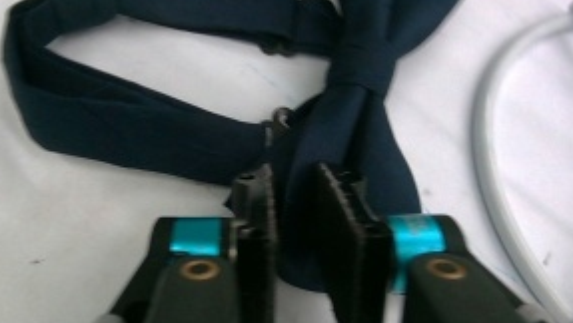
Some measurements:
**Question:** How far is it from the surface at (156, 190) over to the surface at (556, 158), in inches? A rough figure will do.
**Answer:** 5 inches.

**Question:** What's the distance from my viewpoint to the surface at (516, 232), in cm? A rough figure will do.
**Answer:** 13 centimetres.

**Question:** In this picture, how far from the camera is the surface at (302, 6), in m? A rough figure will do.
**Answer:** 0.14 metres.

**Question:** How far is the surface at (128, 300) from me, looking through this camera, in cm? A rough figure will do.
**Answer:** 6 centimetres.

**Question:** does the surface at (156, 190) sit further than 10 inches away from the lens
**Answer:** No.

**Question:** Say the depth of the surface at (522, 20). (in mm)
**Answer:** 168 millimetres.

